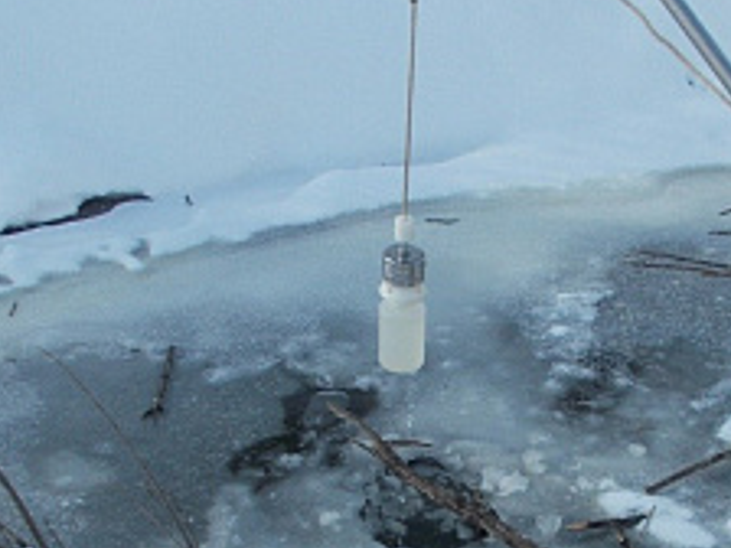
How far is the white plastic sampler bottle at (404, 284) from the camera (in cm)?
253.1
